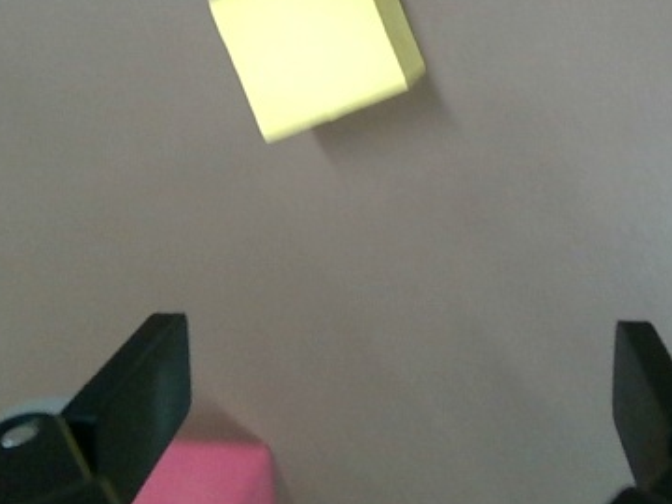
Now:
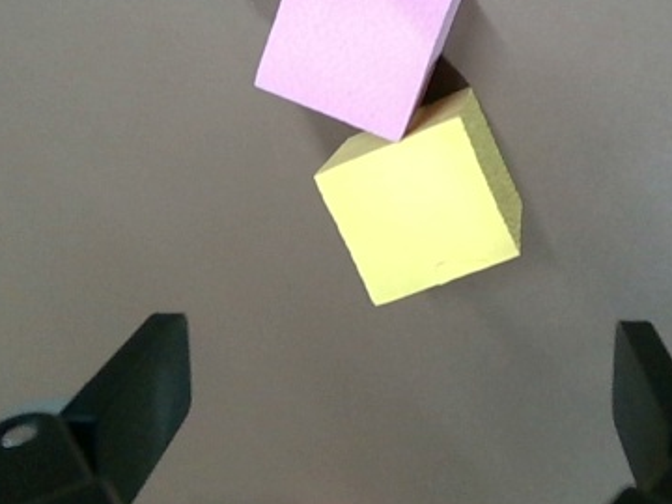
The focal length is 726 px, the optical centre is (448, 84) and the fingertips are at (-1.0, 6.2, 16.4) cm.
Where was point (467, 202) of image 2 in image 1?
[359, 34]
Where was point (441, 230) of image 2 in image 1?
[332, 60]
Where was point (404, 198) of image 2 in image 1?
[295, 26]
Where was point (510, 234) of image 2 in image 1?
[402, 70]
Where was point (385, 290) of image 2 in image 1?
[274, 120]
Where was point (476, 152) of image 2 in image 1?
out of view
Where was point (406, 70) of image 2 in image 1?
out of view
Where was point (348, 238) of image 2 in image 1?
[239, 66]
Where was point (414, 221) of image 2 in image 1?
[305, 50]
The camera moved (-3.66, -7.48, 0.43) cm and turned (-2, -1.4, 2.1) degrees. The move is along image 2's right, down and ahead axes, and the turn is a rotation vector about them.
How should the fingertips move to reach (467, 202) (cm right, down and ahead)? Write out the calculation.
Match in image 1: (359, 34)
Lens distortion: small
With the camera's turn undone = (359, 34) rotated by (2, 1.4, -2.1) degrees = (374, 12)
Parallax in y = 12 − 202 = -190 px
Pixels from centre = 12 − 84 = -72 px
Depth = (focal length × move down − pixels from centre × move ahead) / parallax = (726 × (-7.48) − (-72) × 0.43) / (-190) = (-5430.48 − (-30.96)) / (-190) = -5399.52 / (-190) = 28.4 cm
Right of the camera = (x − centre x) × depth / focal length = (467 − 448) × 28.4 / 726 = 0.7 cm
Down from the camera = (y − centre y) × depth / focal length = (202 − 84) × 28.4 / 726 = 4.6 cm
Offset = (right, down, depth) − fingertips = (0.7, 4.6, 28.4) − (-1.0, 6.2, 16.4) = (1.7, -1.6, 12.0) cm
Between the fingers? no
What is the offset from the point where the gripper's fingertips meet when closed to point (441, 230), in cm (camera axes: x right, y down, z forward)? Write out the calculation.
Match in image 1: (332, 60)
Lens distortion: small
With the camera's turn undone = (332, 60) rotated by (2, 1.4, -2.1) degrees = (349, 39)
Parallax in y = 39 − 230 = -191 px
Pixels from centre = 39 − 84 = -45 px
Depth = (focal length × move down − pixels from centre × move ahead) / parallax = (726 × (-7.48) − (-45) × 0.43) / (-191) = (-5430.48 − (-19.35)) / (-191) = -5411.13 / (-191) = 28.3 cm
Right of the camera = (x − centre x) × depth / focal length = (441 − 448) × 28.3 / 726 = -0.3 cm
Down from the camera = (y − centre y) × depth / focal length = (230 − 84) × 28.3 / 726 = 5.7 cm
Offset = (right, down, depth) − fingertips = (-0.3, 5.7, 28.3) − (-1.0, 6.2, 16.4) = (0.7, -0.5, 11.9) cm
Between the fingers? no
